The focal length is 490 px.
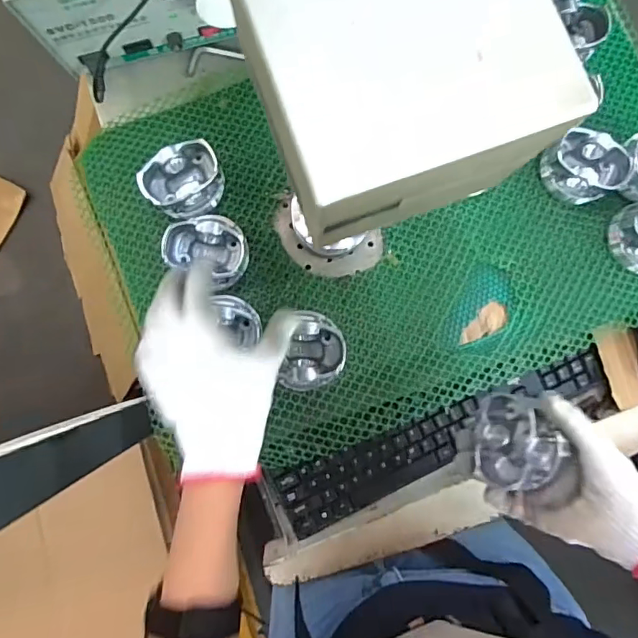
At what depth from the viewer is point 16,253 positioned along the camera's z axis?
4.316ft

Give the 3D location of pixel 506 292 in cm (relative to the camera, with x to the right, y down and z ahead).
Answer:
(20.9, -3.1, 55.1)

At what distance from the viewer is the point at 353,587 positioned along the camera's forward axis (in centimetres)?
59.5

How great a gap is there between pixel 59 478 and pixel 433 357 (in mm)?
377

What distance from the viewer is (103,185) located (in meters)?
0.54

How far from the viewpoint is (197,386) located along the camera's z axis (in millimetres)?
390

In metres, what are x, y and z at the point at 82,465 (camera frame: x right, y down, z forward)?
(-0.226, 0.137, 0.492)

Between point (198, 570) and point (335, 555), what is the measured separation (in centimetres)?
30.0

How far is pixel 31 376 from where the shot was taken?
1.34m

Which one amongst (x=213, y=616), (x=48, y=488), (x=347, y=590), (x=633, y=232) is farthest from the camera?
(x=347, y=590)

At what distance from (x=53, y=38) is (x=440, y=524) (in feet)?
2.28

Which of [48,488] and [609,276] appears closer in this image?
[48,488]

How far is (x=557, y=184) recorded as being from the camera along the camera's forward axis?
0.54m

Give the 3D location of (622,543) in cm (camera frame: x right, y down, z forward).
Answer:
(24.1, 17.5, 41.9)

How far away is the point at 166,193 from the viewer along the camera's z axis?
0.52 metres

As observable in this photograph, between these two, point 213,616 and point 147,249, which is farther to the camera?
point 147,249

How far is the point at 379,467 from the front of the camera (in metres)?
0.63

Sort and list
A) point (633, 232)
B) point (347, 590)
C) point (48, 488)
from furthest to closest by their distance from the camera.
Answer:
point (347, 590)
point (633, 232)
point (48, 488)

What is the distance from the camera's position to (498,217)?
1.830 feet

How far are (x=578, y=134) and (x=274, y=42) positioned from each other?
49.3 centimetres

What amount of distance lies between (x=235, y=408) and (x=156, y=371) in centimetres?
6.9

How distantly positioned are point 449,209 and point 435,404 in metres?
0.22

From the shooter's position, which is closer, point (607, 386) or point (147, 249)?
point (147, 249)
